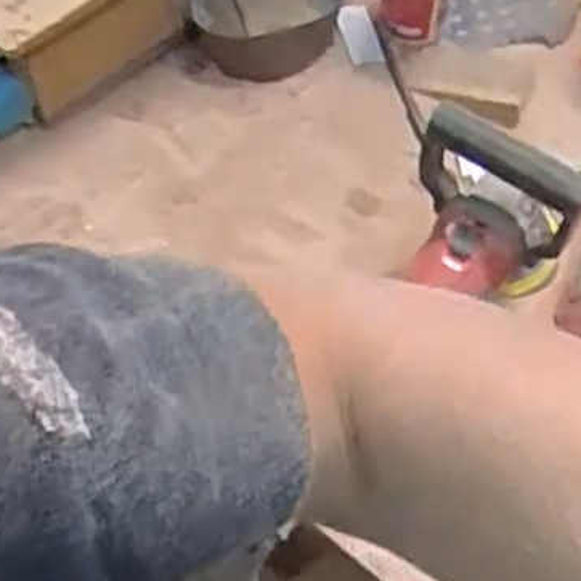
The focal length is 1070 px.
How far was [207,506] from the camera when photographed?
244 mm

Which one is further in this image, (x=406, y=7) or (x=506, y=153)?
(x=406, y=7)

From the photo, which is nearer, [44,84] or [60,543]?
[60,543]

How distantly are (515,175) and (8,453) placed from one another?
0.526 meters

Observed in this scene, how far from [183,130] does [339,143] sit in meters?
0.136

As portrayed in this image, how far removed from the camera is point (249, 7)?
1.030 m

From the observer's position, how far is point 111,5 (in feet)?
2.816

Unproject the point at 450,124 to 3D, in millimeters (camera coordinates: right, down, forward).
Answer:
(109, -114, 725)

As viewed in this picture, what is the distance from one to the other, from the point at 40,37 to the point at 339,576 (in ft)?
2.198

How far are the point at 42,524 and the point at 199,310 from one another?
6.4 cm

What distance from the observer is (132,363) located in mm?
243

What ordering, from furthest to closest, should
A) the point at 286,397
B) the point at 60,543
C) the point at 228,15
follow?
1. the point at 228,15
2. the point at 286,397
3. the point at 60,543

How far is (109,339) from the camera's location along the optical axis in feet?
0.800

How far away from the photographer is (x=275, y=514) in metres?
0.265

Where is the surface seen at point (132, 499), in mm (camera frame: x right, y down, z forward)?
(-33, 45, 234)

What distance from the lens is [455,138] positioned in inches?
28.32

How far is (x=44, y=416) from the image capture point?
22.3cm

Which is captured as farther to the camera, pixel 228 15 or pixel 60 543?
pixel 228 15

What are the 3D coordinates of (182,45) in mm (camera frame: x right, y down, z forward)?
(-97, -221, 971)

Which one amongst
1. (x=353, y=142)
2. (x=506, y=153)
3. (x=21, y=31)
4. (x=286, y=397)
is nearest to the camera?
(x=286, y=397)

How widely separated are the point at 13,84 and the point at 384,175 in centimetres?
30.9

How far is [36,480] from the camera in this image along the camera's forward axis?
221mm
